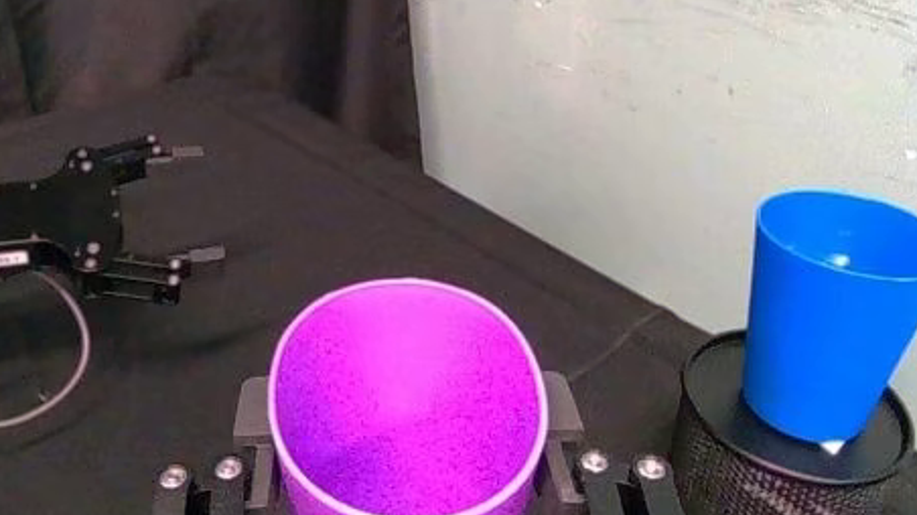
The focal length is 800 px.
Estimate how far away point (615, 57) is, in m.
0.837
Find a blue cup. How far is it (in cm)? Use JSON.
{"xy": [844, 305], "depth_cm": 26.7}
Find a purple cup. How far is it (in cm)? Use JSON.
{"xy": [408, 388], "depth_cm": 16.9}
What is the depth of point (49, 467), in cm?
41.9
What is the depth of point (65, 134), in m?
0.805
